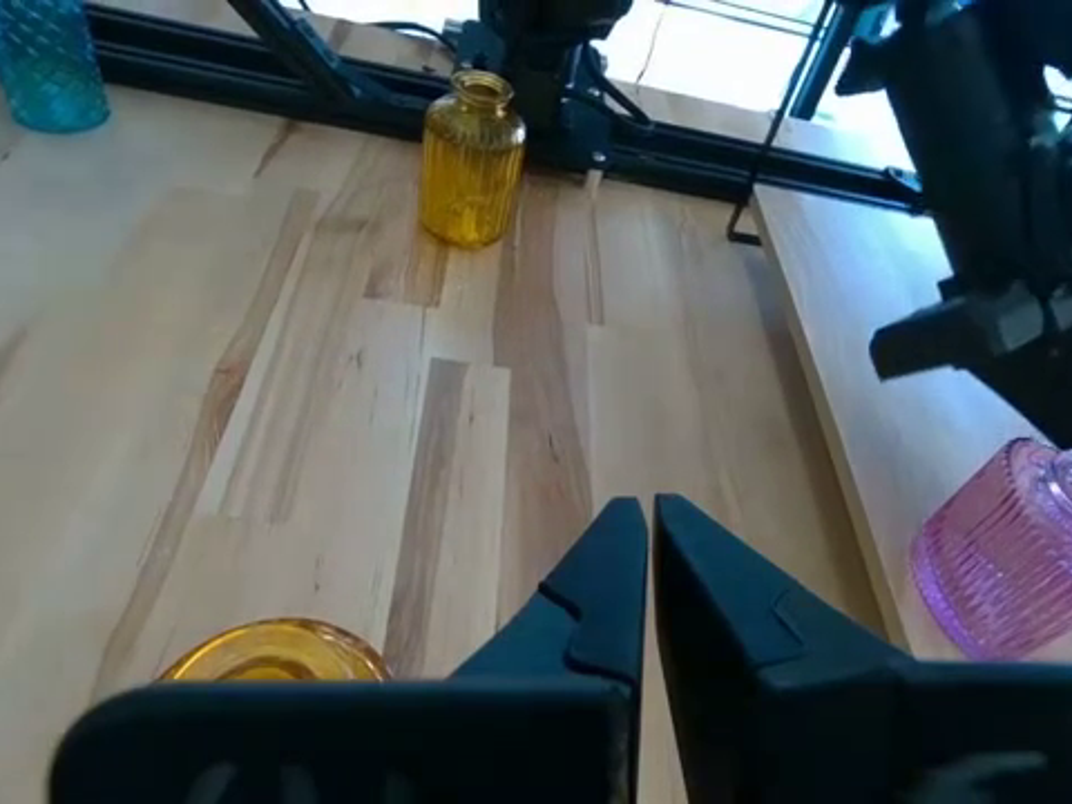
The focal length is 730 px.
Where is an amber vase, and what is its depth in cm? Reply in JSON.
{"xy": [472, 144], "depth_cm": 42.1}
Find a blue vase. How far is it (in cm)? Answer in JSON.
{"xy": [45, 112], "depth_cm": 44.4}
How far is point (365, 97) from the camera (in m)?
0.522
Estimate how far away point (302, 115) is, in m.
0.524
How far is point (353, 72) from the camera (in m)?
0.525
